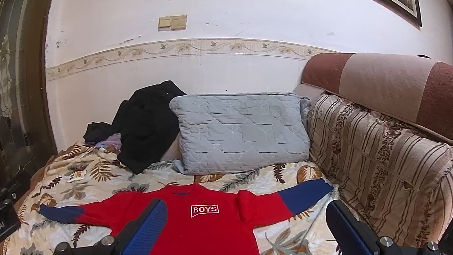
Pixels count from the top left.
**Question:** If someone slid the grey quilted pillow at (226, 133) over to the striped cushion at (402, 180), would it travel up or down in the frame? Answer in JSON.
**Answer:** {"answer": "down"}

**Question:** The grey quilted pillow at (226, 133) doesn't move. Which way, right or left, does the striped cushion at (402, 180) need to travel in the image to reach it? Answer in JSON.
**Answer:** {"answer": "left"}

**Question:** So to get the grey quilted pillow at (226, 133) to the striped cushion at (402, 180), are we moving it closer to the camera or farther from the camera? Answer in JSON.
**Answer:** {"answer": "closer"}

